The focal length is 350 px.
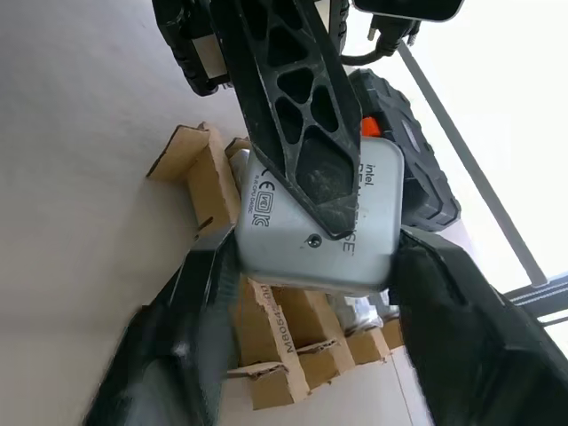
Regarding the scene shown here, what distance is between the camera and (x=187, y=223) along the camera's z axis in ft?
0.79

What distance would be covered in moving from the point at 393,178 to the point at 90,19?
0.29 meters

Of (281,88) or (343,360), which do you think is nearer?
(281,88)

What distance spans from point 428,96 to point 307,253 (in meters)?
0.94

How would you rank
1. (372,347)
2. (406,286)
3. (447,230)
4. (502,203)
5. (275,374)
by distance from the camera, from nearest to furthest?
(406,286) < (275,374) < (372,347) < (447,230) < (502,203)

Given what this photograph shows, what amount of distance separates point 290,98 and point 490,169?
34.41 inches

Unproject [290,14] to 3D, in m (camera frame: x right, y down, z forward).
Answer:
(0.003, -0.047, 0.084)

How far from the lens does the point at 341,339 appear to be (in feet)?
0.73

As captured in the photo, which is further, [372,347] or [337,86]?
[372,347]

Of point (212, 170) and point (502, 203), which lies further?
point (502, 203)

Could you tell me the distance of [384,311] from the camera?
10.04 inches

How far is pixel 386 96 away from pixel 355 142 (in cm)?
47.4

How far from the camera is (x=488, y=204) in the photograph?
0.80 metres

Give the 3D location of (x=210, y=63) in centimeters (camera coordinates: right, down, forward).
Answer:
(-2.4, -5.2, 12.4)

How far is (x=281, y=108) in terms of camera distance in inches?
3.38

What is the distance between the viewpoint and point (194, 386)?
0.06 m

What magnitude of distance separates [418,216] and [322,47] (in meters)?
0.36

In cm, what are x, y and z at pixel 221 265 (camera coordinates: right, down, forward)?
(-1.3, 1.2, 7.7)

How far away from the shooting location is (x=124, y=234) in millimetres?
207

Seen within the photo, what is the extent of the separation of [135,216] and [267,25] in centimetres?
16.6

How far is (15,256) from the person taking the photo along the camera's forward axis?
0.545 ft

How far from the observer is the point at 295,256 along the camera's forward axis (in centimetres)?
8.8

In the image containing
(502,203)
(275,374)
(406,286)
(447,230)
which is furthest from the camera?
(502,203)
